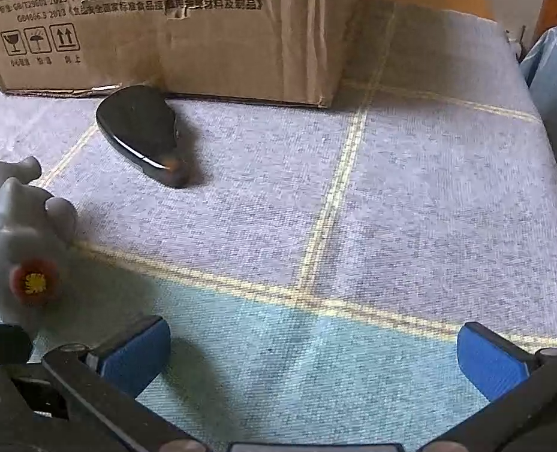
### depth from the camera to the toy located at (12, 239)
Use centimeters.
Close to 12.9 cm.

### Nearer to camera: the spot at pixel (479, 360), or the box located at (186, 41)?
It looks like the spot at pixel (479, 360) is nearer.

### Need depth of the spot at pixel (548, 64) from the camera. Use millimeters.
Its depth is about 577 mm.

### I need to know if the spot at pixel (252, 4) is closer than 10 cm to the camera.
no

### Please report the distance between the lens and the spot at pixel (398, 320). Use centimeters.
The camera is 15.7 cm from the spot at pixel (398, 320).

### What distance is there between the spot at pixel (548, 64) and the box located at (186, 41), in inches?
I'd say 24.1 in.

